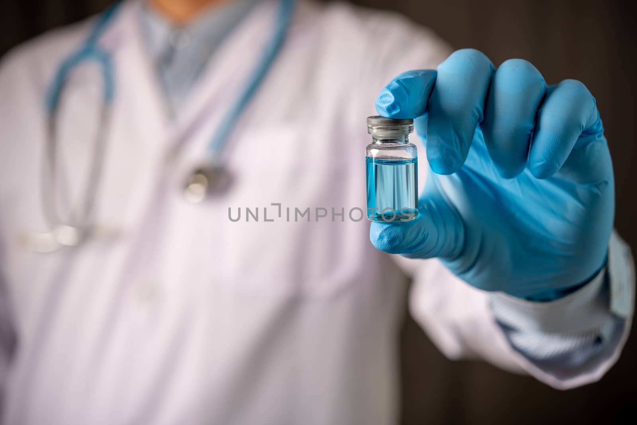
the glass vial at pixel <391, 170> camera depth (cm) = 30.0
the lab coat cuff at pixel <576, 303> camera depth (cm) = 36.8
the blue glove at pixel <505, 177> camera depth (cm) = 31.3
